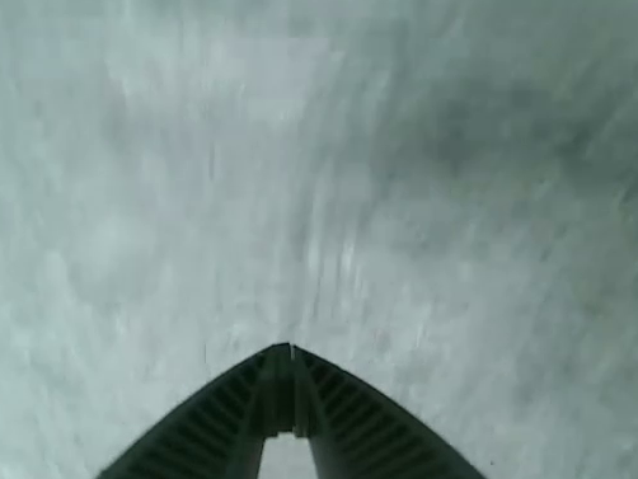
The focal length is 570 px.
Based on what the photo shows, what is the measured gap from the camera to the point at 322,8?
17.2 cm

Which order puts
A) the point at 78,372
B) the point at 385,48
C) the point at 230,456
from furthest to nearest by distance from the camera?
the point at 78,372 > the point at 385,48 > the point at 230,456

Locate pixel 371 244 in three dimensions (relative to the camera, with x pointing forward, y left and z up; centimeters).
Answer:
(18.9, -1.7, -0.2)

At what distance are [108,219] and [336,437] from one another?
124mm

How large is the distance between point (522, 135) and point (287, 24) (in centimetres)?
7.9

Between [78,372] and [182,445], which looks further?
[78,372]

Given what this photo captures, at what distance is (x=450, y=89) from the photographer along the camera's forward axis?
17.6 cm

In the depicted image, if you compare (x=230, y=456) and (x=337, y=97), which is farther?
(x=337, y=97)

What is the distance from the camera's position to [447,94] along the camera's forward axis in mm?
177

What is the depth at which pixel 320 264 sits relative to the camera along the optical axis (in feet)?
0.629

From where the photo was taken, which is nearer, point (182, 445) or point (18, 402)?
point (182, 445)

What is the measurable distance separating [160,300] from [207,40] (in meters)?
0.086

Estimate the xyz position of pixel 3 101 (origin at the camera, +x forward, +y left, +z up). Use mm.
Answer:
(184, 99, 43)

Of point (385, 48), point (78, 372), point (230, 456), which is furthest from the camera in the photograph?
point (78, 372)

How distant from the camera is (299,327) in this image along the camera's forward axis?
19.7cm

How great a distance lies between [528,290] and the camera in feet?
0.626

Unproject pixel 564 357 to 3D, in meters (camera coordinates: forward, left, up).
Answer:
(0.196, -0.085, -0.041)

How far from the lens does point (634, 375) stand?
0.644 feet

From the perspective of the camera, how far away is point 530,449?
0.668 ft

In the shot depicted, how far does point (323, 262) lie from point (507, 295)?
6.3 centimetres

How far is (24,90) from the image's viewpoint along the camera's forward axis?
0.183 meters

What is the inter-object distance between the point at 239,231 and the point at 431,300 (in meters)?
0.068

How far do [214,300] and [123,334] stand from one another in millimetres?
35
